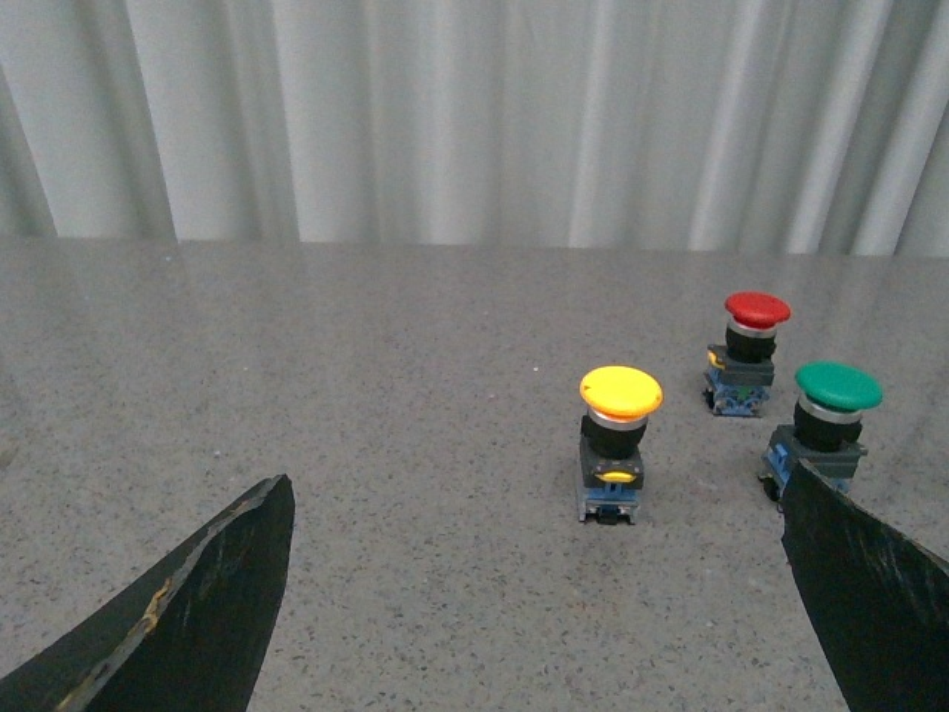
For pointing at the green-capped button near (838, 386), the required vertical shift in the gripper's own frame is down.
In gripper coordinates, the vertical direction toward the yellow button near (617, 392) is down.
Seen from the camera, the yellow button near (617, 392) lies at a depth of 10.8 inches.
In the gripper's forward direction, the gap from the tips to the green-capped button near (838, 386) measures 6.4 inches.
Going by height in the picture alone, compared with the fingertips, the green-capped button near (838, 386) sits higher.
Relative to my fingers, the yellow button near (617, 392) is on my right.
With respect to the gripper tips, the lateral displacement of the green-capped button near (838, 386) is 6.6 inches right.
